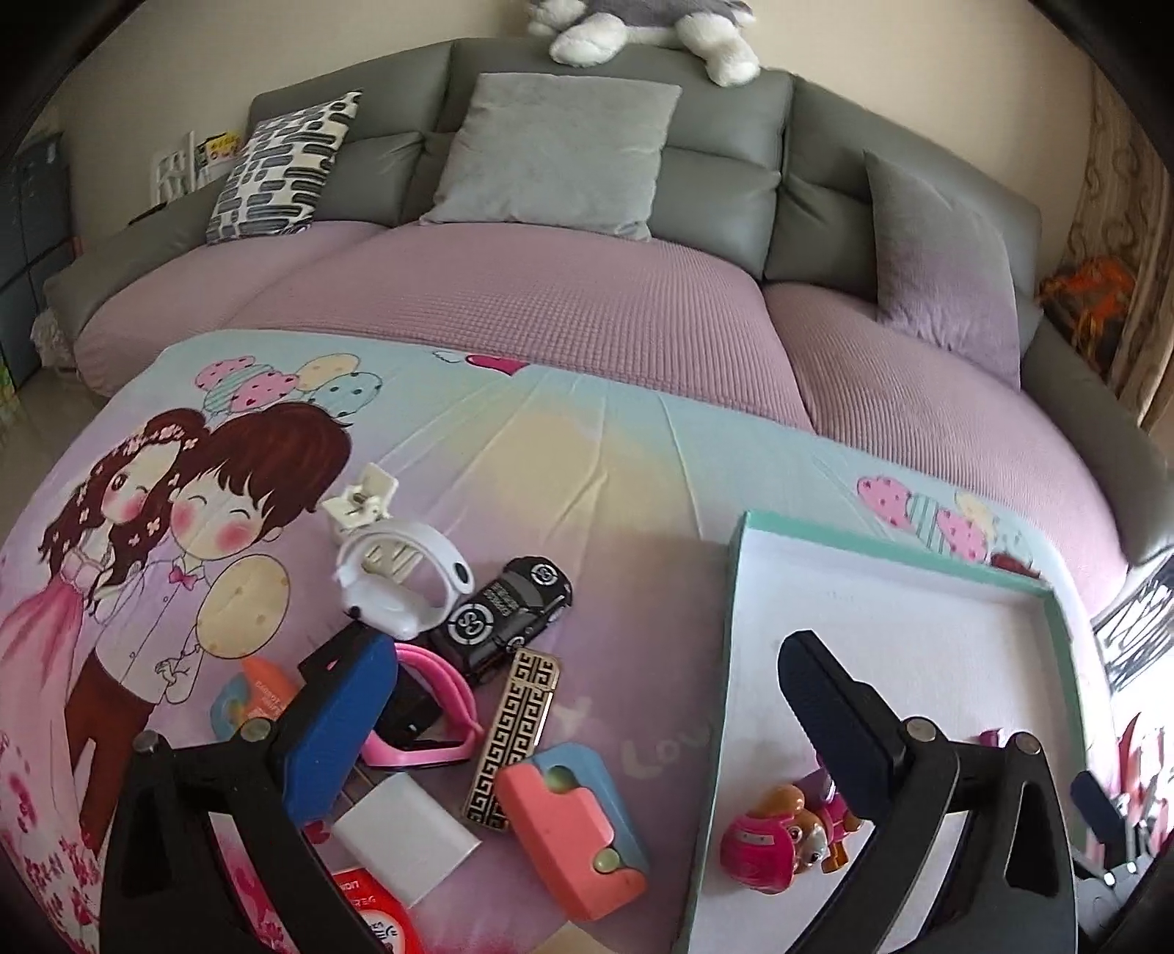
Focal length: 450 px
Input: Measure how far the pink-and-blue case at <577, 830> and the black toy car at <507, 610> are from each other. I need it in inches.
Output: about 3.7 inches
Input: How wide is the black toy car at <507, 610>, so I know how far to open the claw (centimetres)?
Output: about 3.2 centimetres
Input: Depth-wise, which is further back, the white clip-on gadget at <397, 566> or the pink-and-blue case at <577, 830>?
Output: the white clip-on gadget
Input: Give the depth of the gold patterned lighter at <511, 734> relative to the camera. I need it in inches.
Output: about 6.4 inches
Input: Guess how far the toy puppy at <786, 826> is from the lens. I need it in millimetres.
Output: about 120 millimetres
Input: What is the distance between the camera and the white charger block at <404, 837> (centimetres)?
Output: about 11.6 centimetres
